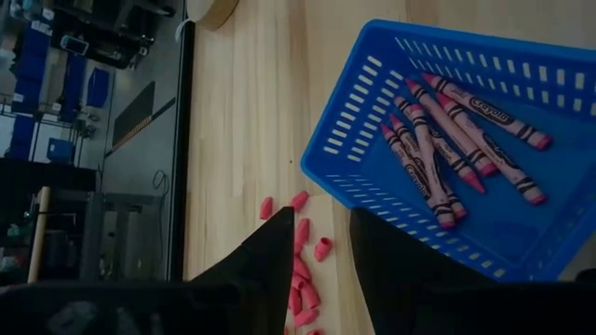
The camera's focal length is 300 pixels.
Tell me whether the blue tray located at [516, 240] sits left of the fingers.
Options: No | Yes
No
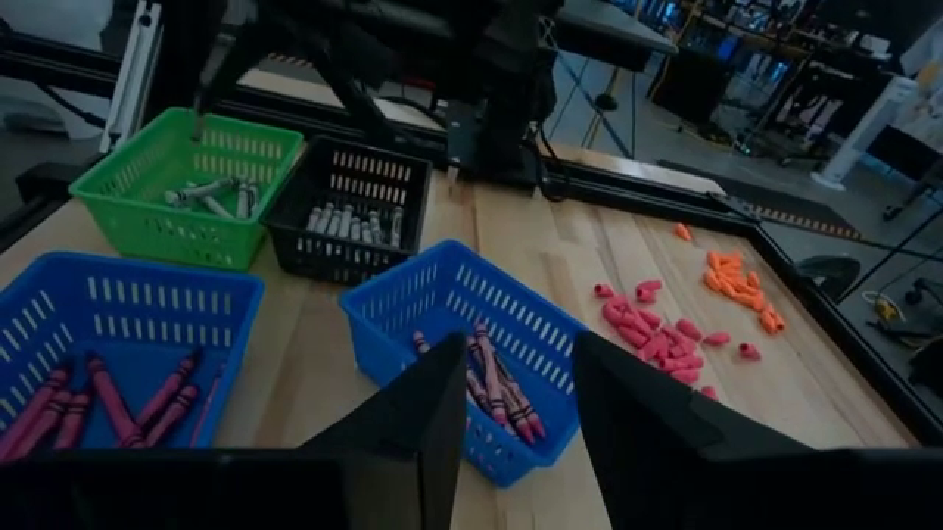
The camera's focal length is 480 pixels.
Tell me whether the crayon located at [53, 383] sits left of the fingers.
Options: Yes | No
Yes
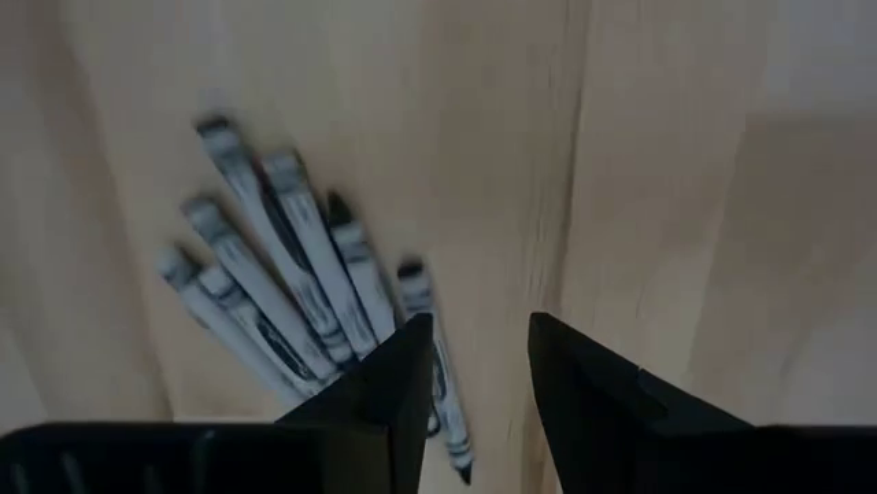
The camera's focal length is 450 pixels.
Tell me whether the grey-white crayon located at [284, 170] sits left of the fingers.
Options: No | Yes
Yes
